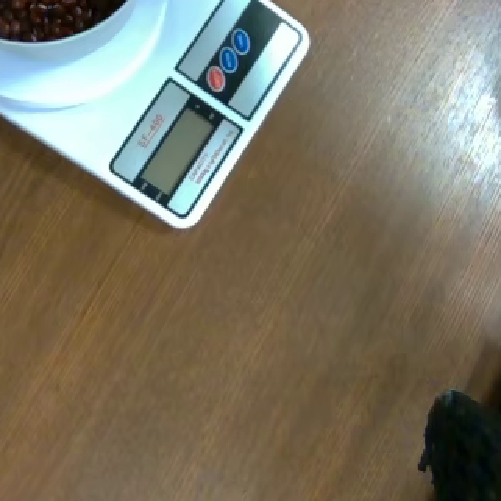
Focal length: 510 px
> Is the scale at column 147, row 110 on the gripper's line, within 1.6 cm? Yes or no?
No.
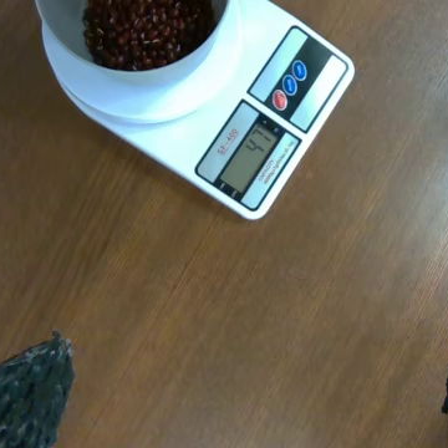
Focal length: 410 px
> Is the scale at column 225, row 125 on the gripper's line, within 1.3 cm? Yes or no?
No.
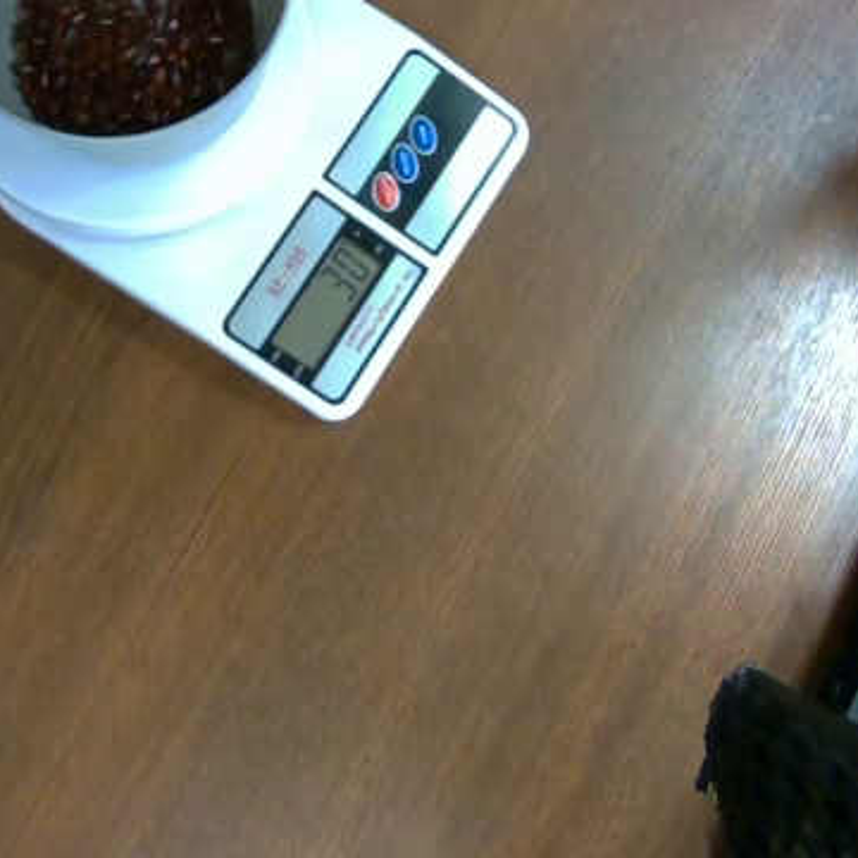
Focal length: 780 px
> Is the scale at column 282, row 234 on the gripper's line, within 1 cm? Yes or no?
No.
